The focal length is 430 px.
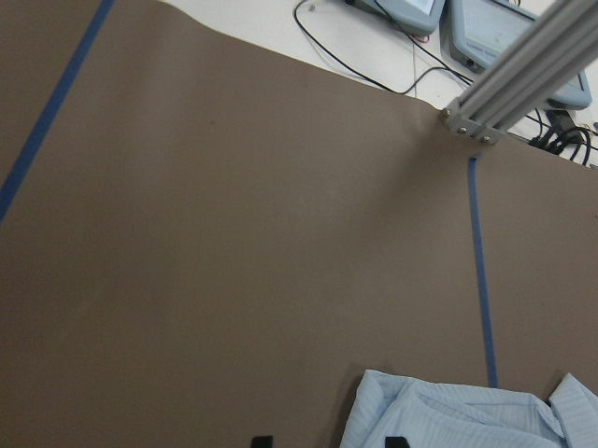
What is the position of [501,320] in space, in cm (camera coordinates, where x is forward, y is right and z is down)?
(40.2, 18.7, 8.7)

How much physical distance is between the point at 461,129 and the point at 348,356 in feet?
0.99

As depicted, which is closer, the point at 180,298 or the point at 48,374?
the point at 48,374

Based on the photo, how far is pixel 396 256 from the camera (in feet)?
1.28

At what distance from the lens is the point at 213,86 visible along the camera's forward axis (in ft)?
1.30

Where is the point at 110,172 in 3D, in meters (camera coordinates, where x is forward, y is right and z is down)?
(0.327, -0.142, -0.041)

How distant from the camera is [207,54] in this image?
1.347 ft

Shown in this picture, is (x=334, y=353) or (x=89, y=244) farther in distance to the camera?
(x=334, y=353)

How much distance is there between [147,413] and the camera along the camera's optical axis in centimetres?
26.8

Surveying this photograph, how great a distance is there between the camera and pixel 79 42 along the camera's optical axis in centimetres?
36.5

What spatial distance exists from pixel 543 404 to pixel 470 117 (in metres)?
0.30

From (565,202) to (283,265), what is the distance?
0.38m

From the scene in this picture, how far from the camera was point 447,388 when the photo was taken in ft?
1.12

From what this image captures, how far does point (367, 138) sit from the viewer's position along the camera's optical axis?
0.44 metres

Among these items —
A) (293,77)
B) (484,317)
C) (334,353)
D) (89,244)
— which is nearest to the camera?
(89,244)

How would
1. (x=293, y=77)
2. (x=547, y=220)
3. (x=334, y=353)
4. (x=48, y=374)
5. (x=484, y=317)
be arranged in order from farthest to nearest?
(x=547, y=220), (x=293, y=77), (x=484, y=317), (x=334, y=353), (x=48, y=374)

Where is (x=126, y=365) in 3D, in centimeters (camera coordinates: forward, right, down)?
(27.6, -11.0, 8.8)

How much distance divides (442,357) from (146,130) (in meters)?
0.30

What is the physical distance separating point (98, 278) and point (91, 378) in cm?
6.4

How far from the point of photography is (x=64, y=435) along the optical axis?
0.25 metres

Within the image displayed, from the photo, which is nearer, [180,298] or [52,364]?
[52,364]

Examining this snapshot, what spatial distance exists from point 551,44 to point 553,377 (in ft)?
1.01

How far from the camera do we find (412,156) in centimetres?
45.3
